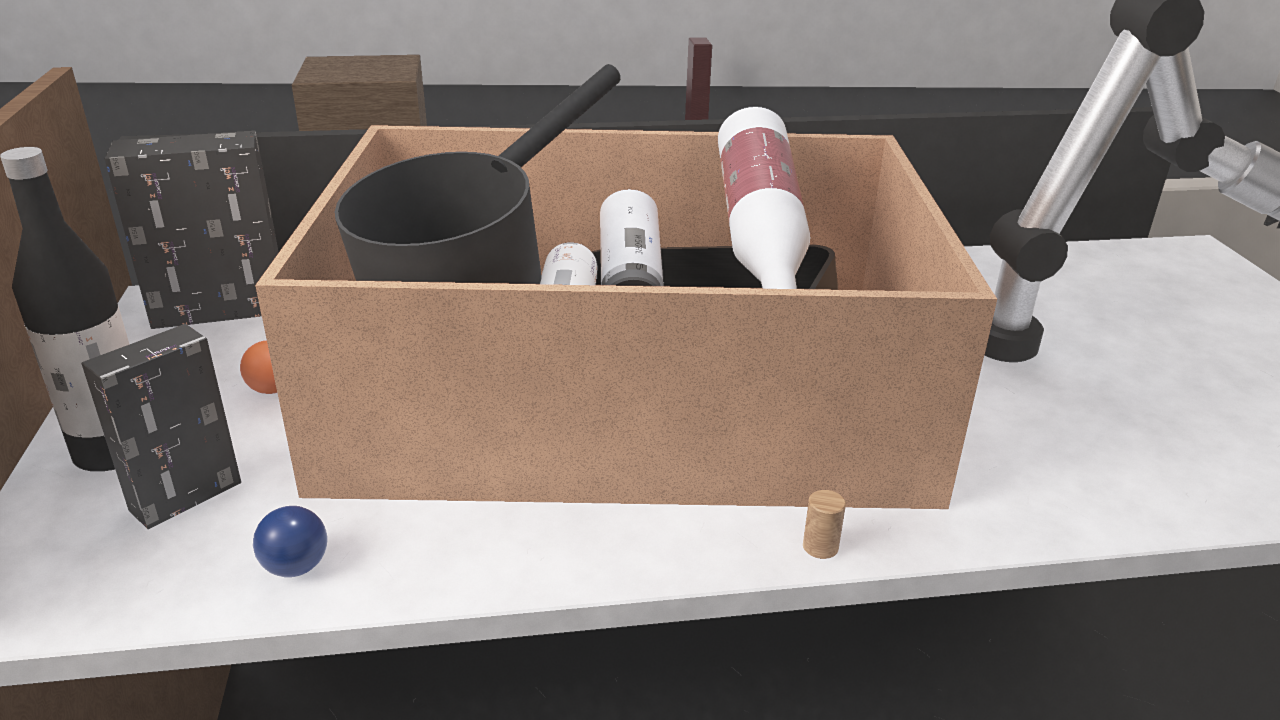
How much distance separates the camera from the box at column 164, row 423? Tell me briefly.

It's about 85.5 centimeters away.

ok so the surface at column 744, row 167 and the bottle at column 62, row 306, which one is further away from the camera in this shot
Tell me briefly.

The surface at column 744, row 167 is deeper.

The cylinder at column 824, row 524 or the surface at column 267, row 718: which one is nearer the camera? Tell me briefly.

That's the cylinder at column 824, row 524.

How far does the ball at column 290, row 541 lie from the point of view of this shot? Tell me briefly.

Around 80.2 centimeters.

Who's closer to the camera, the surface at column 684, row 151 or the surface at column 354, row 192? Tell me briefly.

Looks like the surface at column 354, row 192.

